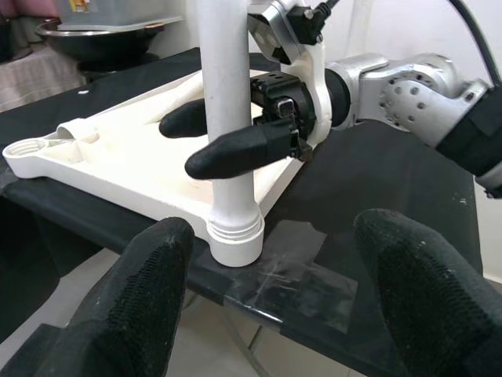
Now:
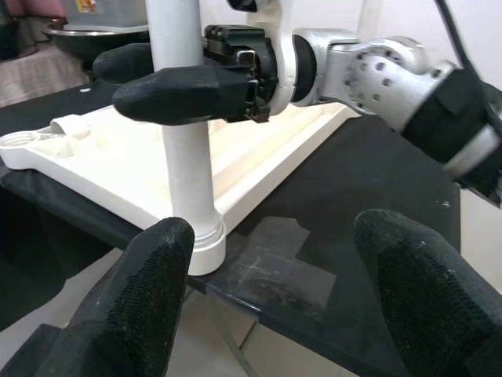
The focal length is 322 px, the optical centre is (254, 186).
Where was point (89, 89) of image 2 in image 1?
[88, 90]
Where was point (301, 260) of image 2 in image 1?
[320, 265]
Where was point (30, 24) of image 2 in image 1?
[22, 25]
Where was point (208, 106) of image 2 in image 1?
moved
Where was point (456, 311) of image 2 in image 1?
on the gripper
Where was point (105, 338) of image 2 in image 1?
on the gripper
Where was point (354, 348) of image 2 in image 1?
[382, 358]
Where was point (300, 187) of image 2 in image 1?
[312, 188]
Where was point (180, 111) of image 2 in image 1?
moved
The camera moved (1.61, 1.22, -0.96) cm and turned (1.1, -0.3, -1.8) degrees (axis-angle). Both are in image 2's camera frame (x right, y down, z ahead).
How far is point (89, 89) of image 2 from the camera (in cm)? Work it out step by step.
Match in image 1: (88, 90)
Lens distortion: small
With the camera's turn undone = (88, 90) rotated by (-1.1, 0.3, 1.8) degrees = (94, 92)
Disparity in x = 94 - 89 = 5 px, too small to triangulate
Depth: about 71.9 cm
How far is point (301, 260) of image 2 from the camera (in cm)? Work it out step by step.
Match in image 1: (320, 265)
Lens distortion: small
With the camera's turn undone = (320, 265) rotated by (-1.1, 0.3, 1.8) degrees = (319, 274)
Disparity in x = 319 - 301 = 18 px
Pixels from centre = 319 - 254 = 65 px
Depth = (focal length * move right - pixels from centre * move ahead) / disparity = (322 * 1.61 - 65 * (-0.96)) / 18 = (518.42 - (-62.4)) / 18 = 580.82 / 18 = 32.3 cm
